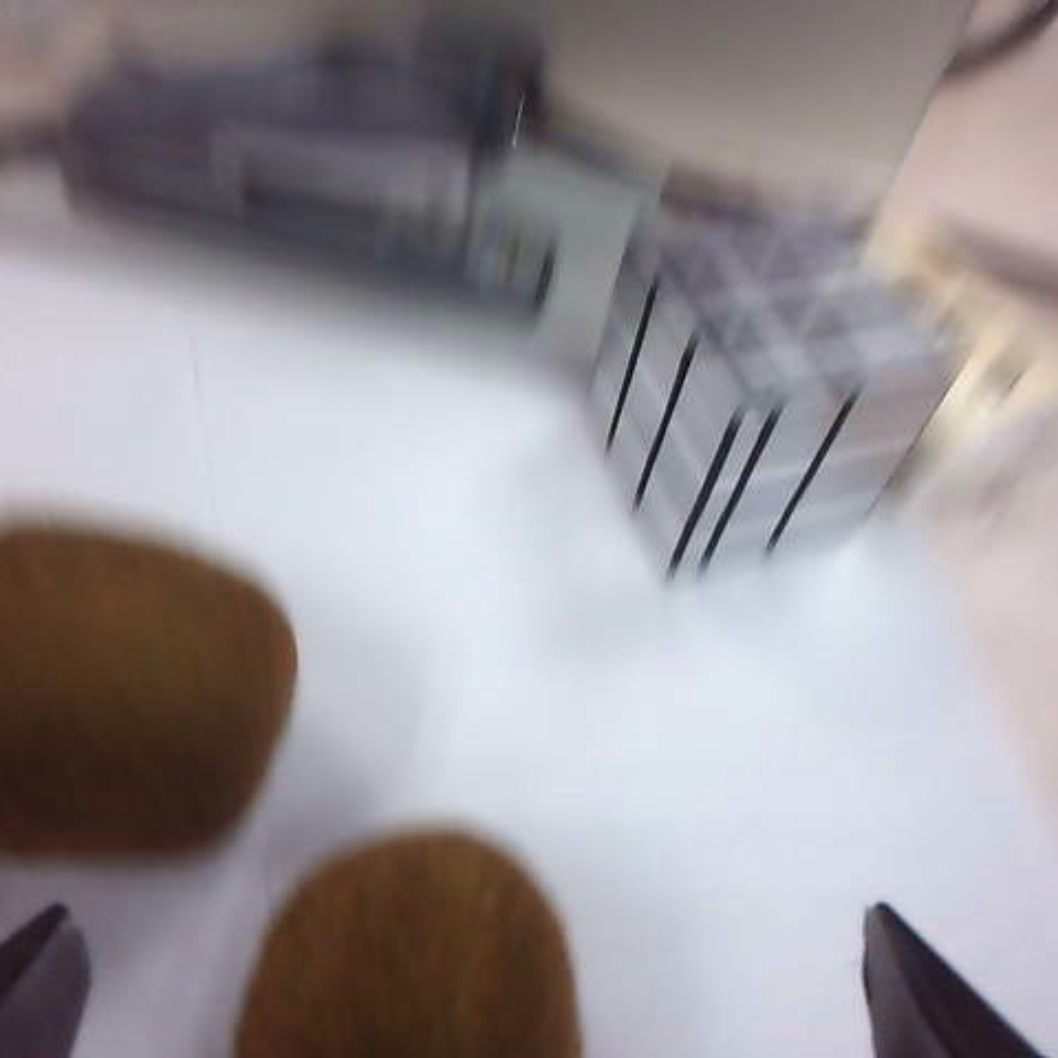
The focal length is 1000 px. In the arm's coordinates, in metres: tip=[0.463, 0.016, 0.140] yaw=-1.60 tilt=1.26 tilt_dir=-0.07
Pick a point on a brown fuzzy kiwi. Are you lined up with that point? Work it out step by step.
Brown fuzzy kiwi: at (82, 688)
Where the gripper would land if lowered vertically: (448, 1049)
Offset right in the picture ≈ -0.062 m
Offset up in the picture ≈ 0.048 m
Picture right, in the arm's axes = (cos(yaw), sin(yaw)) = (cos(-1.60), sin(-1.60)) = (-0.029, -1.000)
Picture up, in the arm's axes = (-sin(yaw), cos(yaw)) = (1.000, -0.029)
Move = offset right × picture right + offset up × picture up = -0.062 × (-0.029, -1.000) + 0.048 × (1.000, -0.029) = (0.050, 0.061) m
Goal = tip + move = (0.463, 0.016) + (0.050, 0.061) = (0.513, 0.077) m
Length of the move = √(0.050² + 0.061²) = 0.079 m
Lined up (within 0.02 m)? 0.079 ≥ 0.02, so no
